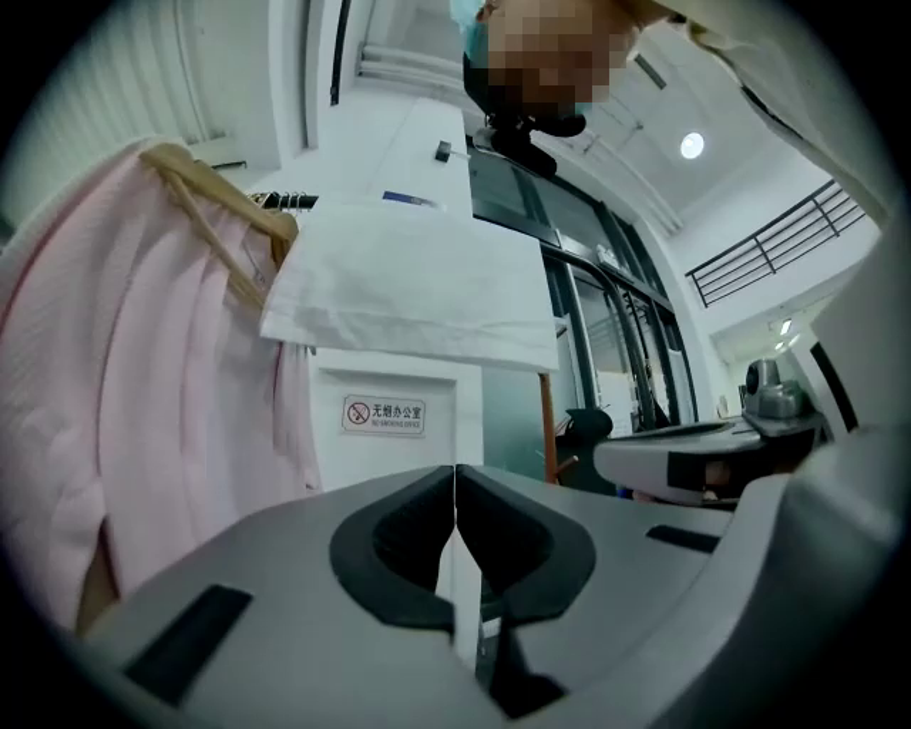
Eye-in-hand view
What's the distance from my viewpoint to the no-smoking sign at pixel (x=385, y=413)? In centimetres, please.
62.7
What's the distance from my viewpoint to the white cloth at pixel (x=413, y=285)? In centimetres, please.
27.6
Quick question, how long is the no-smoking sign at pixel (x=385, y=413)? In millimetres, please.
247
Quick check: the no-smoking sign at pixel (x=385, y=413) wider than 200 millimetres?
no
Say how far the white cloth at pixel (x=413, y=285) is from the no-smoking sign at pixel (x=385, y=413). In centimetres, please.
46.3
